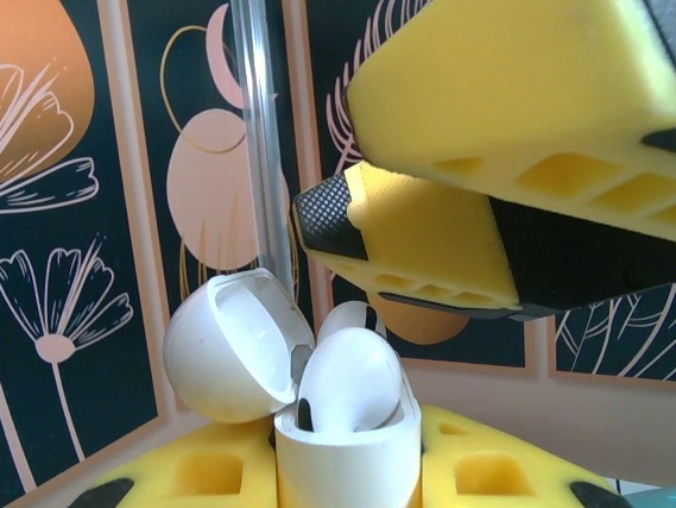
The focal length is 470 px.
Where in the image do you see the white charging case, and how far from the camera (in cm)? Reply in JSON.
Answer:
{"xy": [347, 475], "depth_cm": 5.8}

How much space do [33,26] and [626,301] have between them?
2.504 ft

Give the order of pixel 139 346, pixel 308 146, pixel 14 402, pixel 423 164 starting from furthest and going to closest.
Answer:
pixel 308 146 > pixel 139 346 > pixel 14 402 > pixel 423 164

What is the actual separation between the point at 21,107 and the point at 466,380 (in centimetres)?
66.6

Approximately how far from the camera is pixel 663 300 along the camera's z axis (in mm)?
585

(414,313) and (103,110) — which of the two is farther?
(414,313)

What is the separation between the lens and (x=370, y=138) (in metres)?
0.067

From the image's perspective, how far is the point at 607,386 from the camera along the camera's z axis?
62.8 centimetres

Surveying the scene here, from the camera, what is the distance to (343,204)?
0.116 m

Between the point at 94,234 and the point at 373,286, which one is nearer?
the point at 373,286

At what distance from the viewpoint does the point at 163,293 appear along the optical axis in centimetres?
63.3

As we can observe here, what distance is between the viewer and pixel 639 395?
61.1 cm

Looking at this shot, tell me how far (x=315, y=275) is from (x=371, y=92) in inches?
29.64

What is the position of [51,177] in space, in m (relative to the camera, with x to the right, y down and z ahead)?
(-0.305, -0.081, 0.502)

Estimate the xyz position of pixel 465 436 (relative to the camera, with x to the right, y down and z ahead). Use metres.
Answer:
(0.020, 0.028, 0.073)

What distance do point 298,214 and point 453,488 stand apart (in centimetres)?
7.0

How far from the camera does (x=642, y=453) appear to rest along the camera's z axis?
2.024 feet

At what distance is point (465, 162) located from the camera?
0.212 ft
